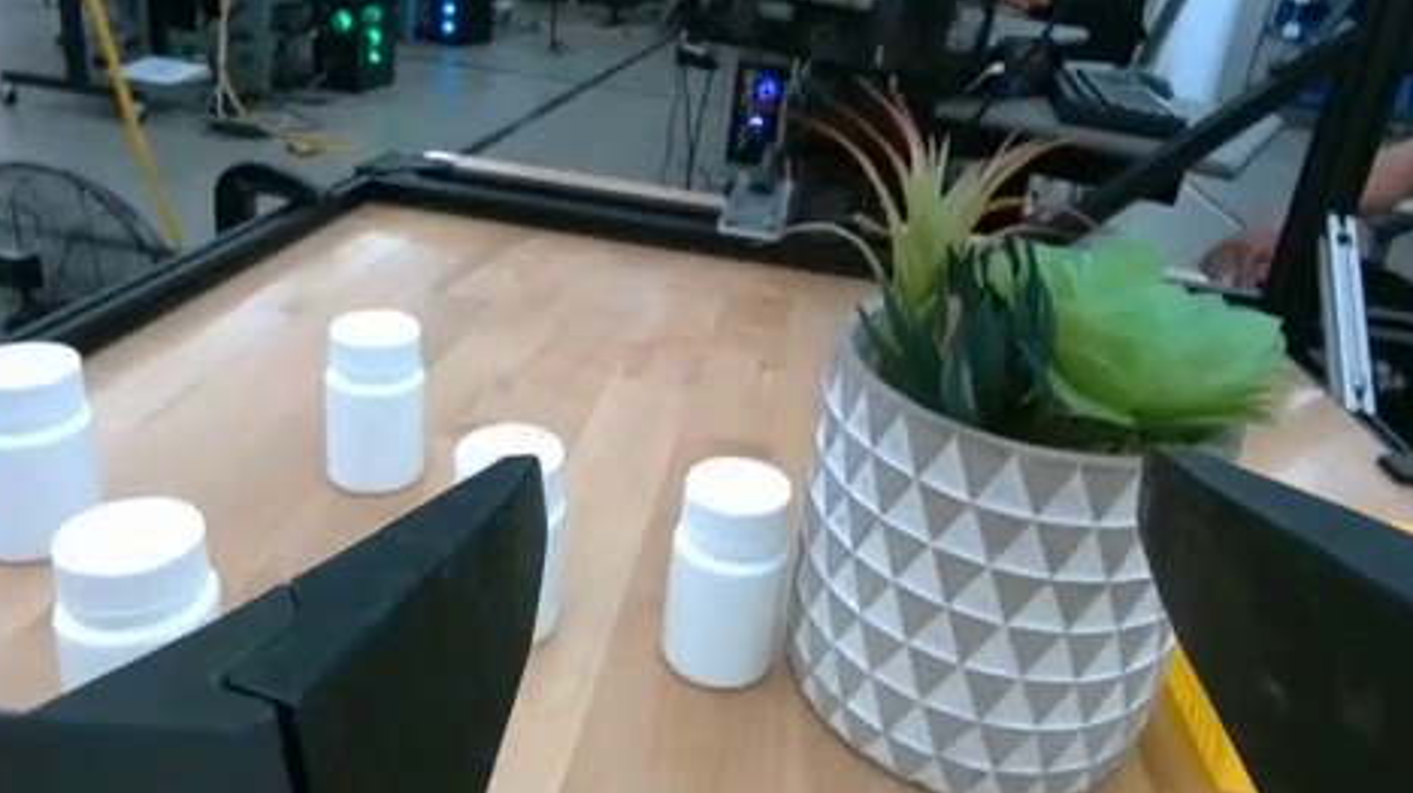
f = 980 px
Which direction should the potted plant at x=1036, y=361 be nudged, right or left, to bring it sideways toward the bottle at x=28, y=455 in the picture?
left
Does the left half of the photo contain less or more of the potted plant than the right half?
less
If this image were projected onto a see-through screen, is the white faceted pot at x=984, y=643 on the left or right for viewers on the projector's side?
right
Which vertical edge of the frame is not the closest one to the white faceted pot at x=984, y=643, right or left?
left
If the bottle at x=28, y=455 were pushed to the left in the image, would it end up nearer the photo's centre?
no
